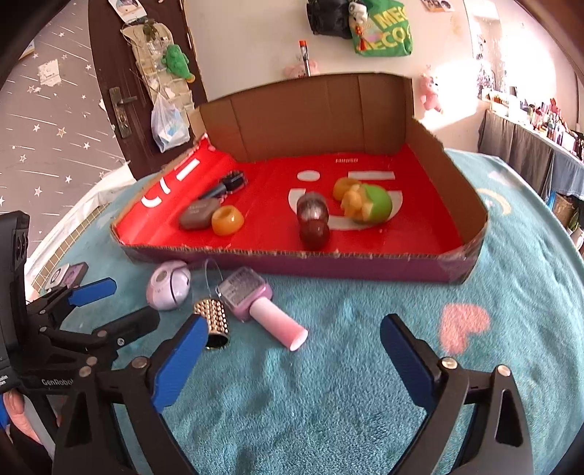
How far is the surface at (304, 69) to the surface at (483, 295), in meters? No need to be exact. Close to 1.30 meters.
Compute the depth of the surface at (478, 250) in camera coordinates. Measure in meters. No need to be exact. About 0.11 meters.
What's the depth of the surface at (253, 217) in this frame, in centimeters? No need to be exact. 25 centimeters from the camera.
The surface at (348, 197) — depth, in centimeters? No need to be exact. Depth: 20 centimeters.
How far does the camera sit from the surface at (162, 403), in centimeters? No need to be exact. That's 5 centimeters.
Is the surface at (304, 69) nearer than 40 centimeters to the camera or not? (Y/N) N
